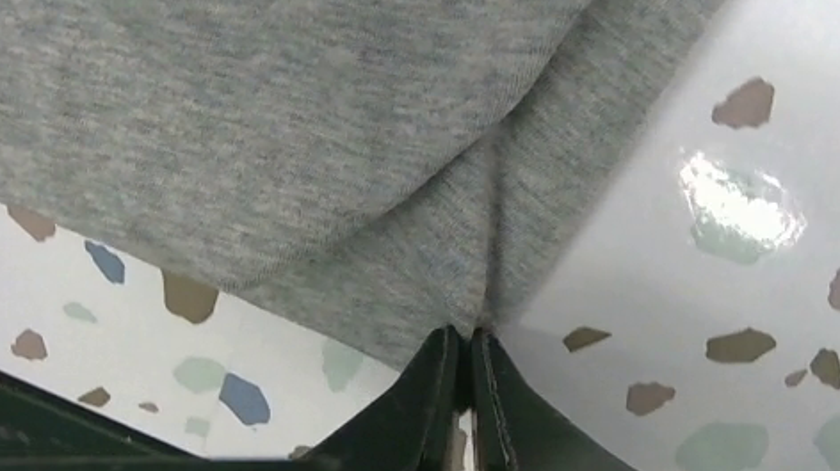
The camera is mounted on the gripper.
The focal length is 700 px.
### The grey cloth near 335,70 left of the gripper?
yes

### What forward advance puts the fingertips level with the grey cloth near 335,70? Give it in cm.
3.1 cm

